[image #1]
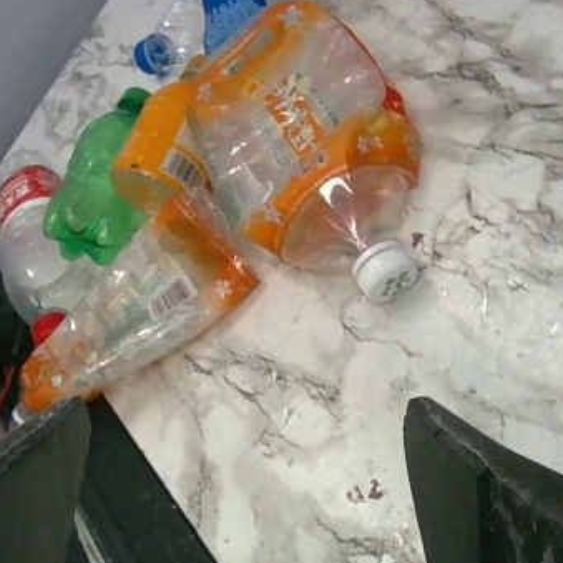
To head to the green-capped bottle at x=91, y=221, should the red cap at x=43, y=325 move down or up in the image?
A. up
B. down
A. up
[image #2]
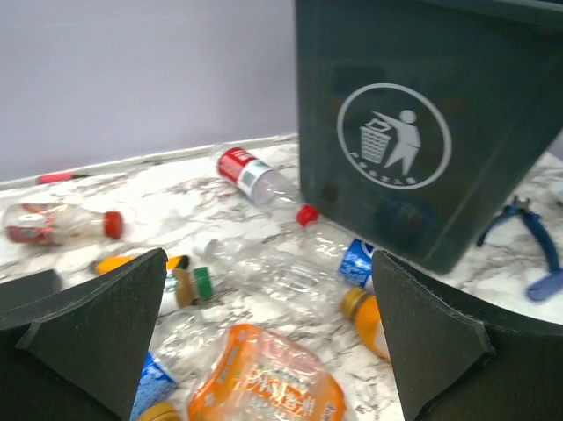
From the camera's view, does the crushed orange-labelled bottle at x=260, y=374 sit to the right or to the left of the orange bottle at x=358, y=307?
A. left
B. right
A. left
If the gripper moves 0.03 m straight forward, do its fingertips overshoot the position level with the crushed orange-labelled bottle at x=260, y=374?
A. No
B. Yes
B. Yes
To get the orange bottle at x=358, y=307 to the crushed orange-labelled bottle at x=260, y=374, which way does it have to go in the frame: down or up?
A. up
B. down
B. down
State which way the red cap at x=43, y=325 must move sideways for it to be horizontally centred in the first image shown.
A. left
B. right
B. right
